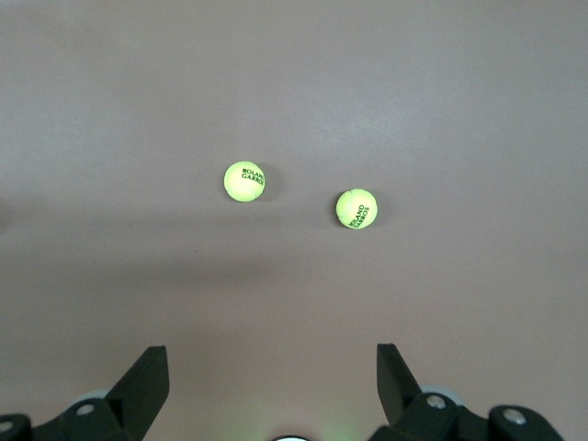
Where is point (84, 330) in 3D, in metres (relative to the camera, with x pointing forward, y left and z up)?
(0.688, 0.412, -0.211)

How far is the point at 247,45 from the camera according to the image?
60.0 centimetres

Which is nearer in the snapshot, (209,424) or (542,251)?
(542,251)

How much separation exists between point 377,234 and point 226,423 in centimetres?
48.7

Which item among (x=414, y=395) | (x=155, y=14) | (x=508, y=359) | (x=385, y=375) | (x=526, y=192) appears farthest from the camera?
(x=508, y=359)

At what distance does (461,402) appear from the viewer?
70.3cm

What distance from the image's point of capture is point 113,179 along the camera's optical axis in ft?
2.098

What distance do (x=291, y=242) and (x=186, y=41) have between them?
39.1cm

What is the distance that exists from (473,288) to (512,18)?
0.470 metres

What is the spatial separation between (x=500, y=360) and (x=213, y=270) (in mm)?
581

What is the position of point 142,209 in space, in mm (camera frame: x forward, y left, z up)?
(648, 280, 22)

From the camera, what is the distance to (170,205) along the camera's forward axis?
64.6 centimetres

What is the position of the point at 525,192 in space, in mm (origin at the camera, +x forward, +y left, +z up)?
(635, -414, 53)

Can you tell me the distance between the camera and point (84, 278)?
2.199ft

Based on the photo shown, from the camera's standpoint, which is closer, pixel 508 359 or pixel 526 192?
pixel 526 192

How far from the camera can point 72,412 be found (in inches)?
3.97

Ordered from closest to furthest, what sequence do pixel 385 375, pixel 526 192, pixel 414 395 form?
pixel 414 395, pixel 385 375, pixel 526 192

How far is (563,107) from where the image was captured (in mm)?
610

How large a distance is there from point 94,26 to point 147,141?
209 millimetres

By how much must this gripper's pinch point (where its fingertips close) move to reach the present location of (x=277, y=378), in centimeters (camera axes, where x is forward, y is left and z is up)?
(53.6, 2.7, -25.0)

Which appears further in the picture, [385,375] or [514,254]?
[514,254]

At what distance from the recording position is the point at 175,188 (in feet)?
2.104

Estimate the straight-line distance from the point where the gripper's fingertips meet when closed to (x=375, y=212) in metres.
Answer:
0.461

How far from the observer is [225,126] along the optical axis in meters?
0.623

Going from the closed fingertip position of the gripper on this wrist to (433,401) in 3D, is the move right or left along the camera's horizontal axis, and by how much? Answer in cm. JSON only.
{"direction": "right", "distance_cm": 5.1}

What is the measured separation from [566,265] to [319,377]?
1.678 ft

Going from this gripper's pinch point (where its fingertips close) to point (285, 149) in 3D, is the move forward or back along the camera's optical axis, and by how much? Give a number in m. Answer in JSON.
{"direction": "forward", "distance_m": 0.464}
